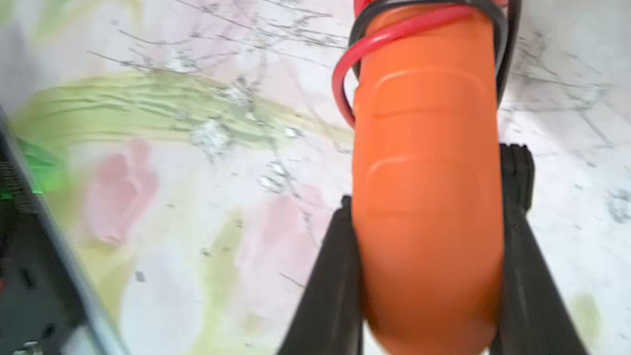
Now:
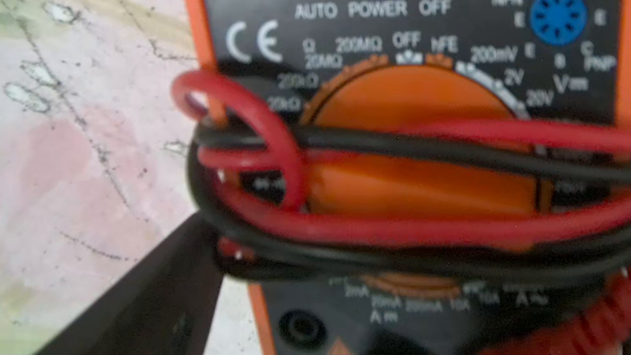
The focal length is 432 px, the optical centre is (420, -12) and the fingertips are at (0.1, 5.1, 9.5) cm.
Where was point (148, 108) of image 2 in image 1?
[332, 183]
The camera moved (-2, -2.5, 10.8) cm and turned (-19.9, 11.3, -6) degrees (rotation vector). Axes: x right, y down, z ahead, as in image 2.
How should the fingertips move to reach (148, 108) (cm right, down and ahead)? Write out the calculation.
In image 1: (332, 183)
Lens distortion: small, but non-square pixels can throw off triangulation
Depth ≈ 12.6 cm
Right of the camera ≈ -8.0 cm
Down from the camera ≈ 3.3 cm
Offset = (right, down, depth) - fingertips = (-8.0, 3.3, 12.6) - (0.1, 5.1, 9.5) = (-8.1, -1.8, 3.1) cm
Would closing now pinch that exact spot? no
